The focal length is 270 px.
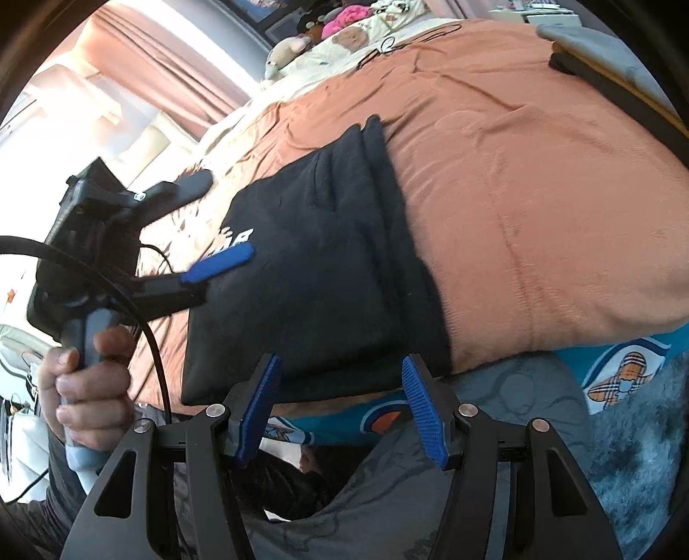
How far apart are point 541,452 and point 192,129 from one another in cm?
206.0

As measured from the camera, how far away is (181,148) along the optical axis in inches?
58.69

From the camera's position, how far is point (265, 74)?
4.089ft

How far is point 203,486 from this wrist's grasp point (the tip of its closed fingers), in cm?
9.2

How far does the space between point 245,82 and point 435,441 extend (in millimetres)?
1974

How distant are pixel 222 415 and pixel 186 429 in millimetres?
12

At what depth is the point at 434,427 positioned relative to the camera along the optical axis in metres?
0.067

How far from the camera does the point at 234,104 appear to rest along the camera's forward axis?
135.7 cm

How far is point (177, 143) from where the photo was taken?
1444mm

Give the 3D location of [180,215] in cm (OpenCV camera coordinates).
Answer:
(-66.2, -32.0, 92.6)

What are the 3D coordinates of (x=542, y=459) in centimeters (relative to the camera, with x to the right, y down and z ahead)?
(4.9, 4.1, 4.5)

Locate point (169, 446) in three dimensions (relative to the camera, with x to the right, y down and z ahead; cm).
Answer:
(-4.9, 4.3, 5.6)

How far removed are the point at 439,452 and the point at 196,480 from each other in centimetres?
6.0

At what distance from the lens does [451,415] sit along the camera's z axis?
2.63 inches

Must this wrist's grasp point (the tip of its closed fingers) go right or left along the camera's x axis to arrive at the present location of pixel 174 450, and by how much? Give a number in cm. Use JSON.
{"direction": "left", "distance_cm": 4.9}

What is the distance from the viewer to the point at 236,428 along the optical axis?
6.5cm

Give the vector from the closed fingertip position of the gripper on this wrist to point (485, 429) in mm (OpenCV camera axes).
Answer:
(37, 0, -70)

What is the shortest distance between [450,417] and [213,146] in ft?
4.824

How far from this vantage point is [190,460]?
4.9 centimetres

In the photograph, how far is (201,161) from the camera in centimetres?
108.6

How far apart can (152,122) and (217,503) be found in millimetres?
2163
